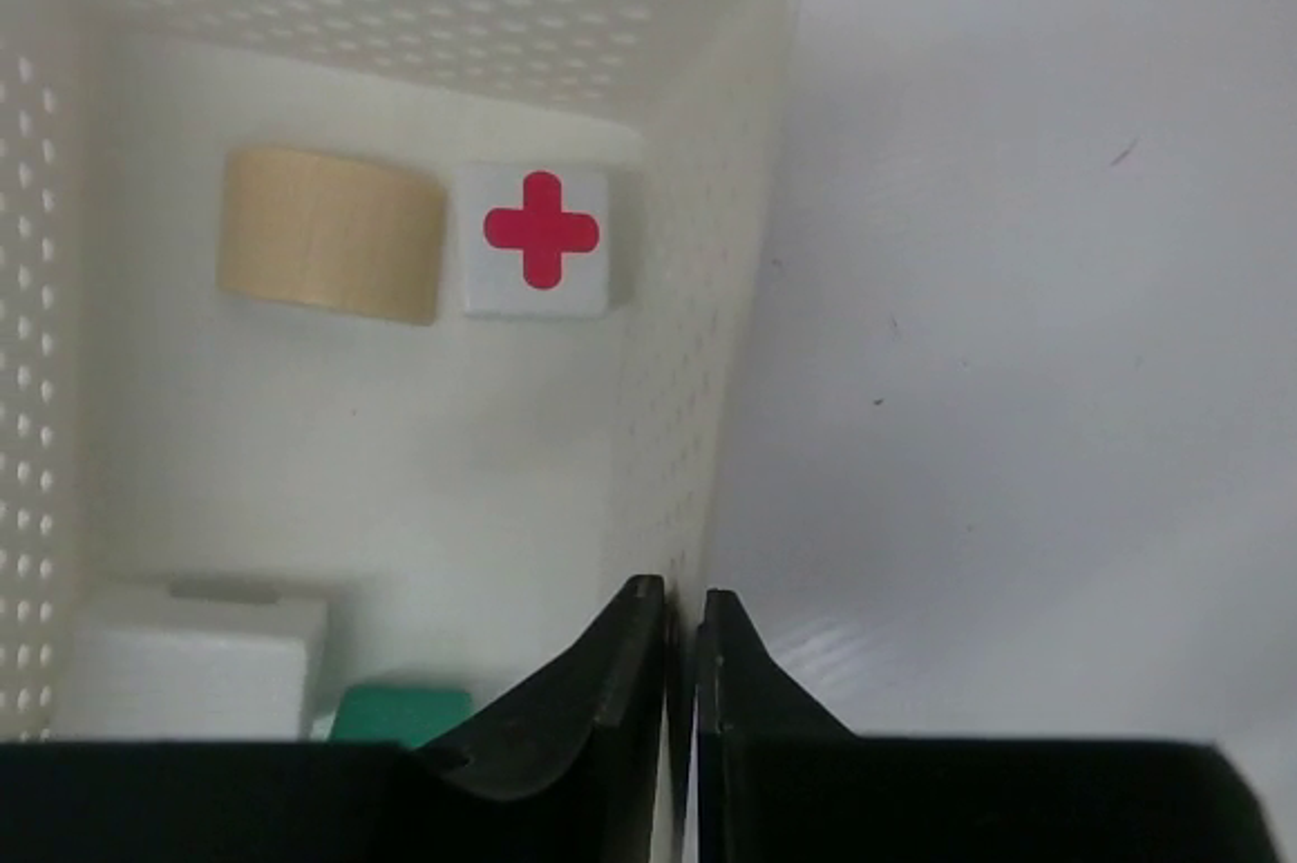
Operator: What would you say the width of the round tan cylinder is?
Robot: About 3.0 cm.
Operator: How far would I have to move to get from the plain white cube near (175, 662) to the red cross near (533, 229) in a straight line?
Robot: About 12.3 cm.
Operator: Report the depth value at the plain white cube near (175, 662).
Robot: About 19.0 cm.
